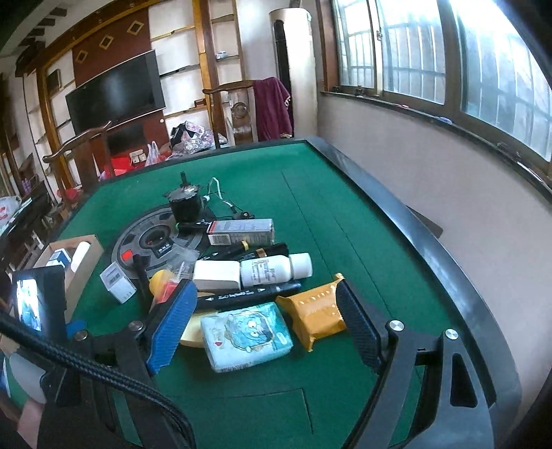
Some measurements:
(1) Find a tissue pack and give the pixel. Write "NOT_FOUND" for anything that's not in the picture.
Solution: (247,337)
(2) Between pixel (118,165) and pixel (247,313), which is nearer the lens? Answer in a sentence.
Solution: In this photo, of pixel (247,313) and pixel (118,165), the one closer to the camera is pixel (247,313).
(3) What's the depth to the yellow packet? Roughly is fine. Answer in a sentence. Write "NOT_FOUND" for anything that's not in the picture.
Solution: From where the picture was taken, the yellow packet is about 18 centimeters away.
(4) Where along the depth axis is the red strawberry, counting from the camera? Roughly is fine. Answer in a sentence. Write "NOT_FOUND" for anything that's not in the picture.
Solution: NOT_FOUND
